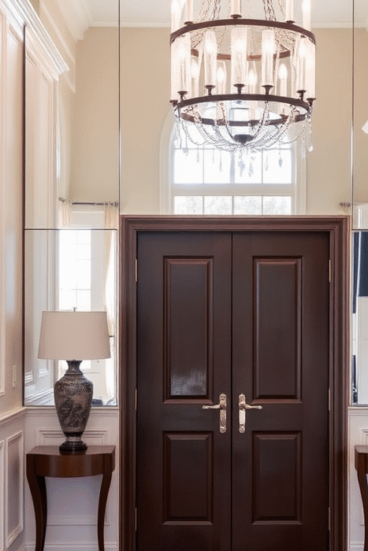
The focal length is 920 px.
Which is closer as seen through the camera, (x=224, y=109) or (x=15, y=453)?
(x=224, y=109)

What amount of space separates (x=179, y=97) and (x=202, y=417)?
2644 millimetres

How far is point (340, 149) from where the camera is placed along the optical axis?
5.75 meters

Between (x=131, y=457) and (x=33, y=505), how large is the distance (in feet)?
2.18

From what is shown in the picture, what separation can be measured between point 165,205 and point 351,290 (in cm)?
129

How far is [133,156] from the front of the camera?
229 inches

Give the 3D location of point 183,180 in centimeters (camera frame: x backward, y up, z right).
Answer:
(-582, 59, 0)

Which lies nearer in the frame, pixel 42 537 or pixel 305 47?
pixel 305 47

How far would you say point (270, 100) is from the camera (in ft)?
11.7

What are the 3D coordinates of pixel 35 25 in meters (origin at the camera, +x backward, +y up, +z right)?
(-5.73, 1.51, -0.90)

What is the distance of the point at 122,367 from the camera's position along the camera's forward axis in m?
5.82

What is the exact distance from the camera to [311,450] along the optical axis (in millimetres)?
5824

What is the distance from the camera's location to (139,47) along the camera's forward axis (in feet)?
19.2

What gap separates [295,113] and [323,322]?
2.34 m

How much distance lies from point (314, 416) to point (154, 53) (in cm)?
251

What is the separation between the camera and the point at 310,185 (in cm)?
578

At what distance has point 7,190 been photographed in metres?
5.31

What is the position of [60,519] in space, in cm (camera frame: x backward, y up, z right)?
(-575, -153, -78)

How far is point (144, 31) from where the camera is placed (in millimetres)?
5846

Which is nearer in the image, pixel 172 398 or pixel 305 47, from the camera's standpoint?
pixel 305 47

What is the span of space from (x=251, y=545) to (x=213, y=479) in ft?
1.63
